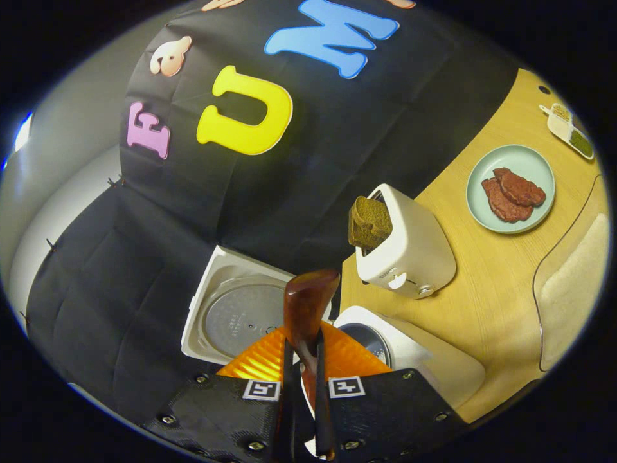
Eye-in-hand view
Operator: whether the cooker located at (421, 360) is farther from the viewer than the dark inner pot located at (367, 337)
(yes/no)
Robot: No.
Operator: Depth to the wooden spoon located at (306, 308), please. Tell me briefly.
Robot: About 90 mm from the camera.
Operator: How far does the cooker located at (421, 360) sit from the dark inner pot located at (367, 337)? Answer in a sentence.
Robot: They're about 104 mm apart.
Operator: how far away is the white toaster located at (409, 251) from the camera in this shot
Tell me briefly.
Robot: About 283 mm.
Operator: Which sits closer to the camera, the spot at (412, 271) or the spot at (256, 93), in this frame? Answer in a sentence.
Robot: The spot at (412, 271) sits closer.
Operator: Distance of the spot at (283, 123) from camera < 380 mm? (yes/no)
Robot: No.
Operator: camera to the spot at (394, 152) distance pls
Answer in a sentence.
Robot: The camera is 499 mm from the spot at (394, 152).
